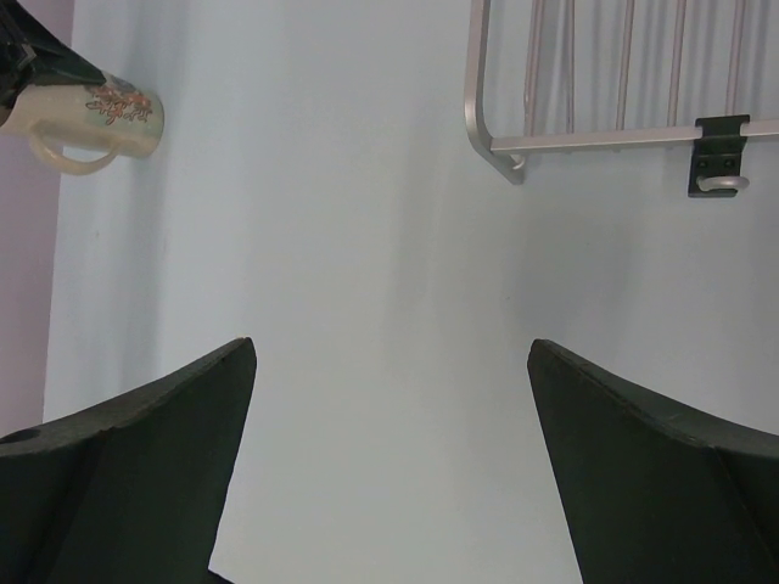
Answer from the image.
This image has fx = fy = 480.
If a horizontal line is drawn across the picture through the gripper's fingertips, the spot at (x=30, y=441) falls below it.
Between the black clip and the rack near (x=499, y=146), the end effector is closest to the rack.
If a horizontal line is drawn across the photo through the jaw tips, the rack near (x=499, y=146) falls above it.
